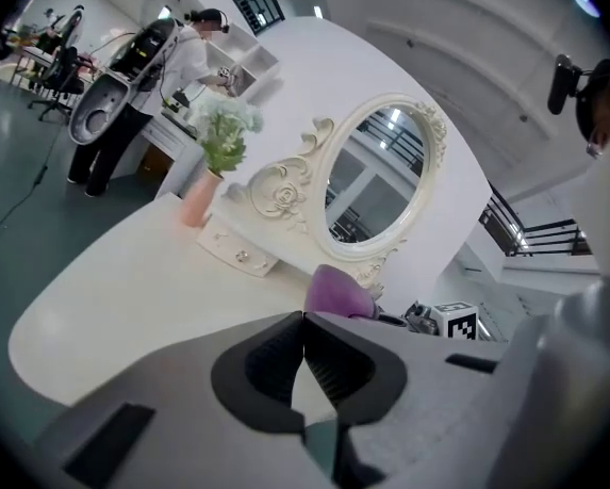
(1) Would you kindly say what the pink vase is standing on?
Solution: The pink vase is standing on the white table.
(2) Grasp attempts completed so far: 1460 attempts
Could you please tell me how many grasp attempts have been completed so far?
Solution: So far, 1460 grasp attempts have been completed.
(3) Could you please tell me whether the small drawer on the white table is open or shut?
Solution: The small drawer appears to be shut.
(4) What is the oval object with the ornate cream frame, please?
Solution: A mirror.
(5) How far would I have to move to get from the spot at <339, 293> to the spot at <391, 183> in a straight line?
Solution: 344.9 cm
